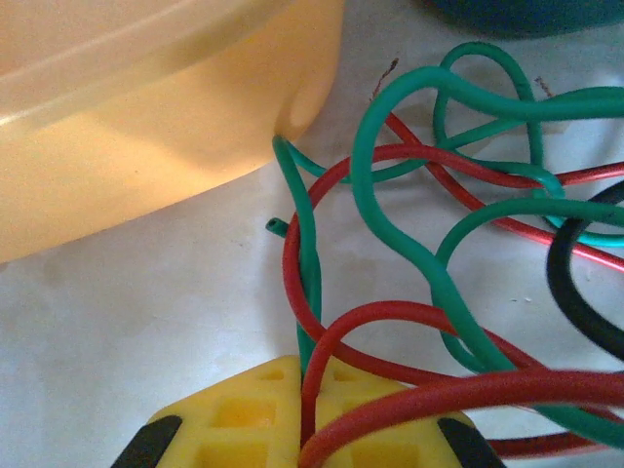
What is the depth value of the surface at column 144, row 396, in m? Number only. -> 0.098
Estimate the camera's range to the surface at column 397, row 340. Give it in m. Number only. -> 0.095
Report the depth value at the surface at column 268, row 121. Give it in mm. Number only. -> 81
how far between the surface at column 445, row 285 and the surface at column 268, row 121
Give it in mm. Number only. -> 48
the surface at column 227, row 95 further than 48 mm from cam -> Yes
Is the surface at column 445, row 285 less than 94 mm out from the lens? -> Yes
